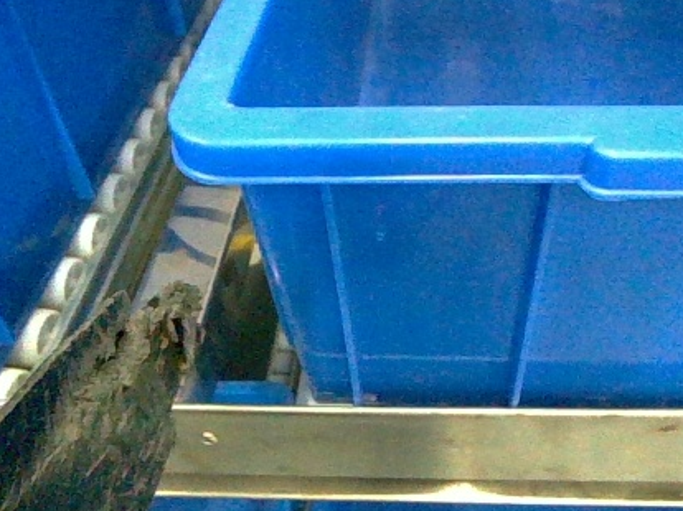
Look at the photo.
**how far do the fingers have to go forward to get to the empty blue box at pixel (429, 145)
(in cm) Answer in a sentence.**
The approach depth from the fingertips to the empty blue box at pixel (429, 145) is about 7.6 centimeters.

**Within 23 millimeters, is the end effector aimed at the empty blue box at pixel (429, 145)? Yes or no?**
yes

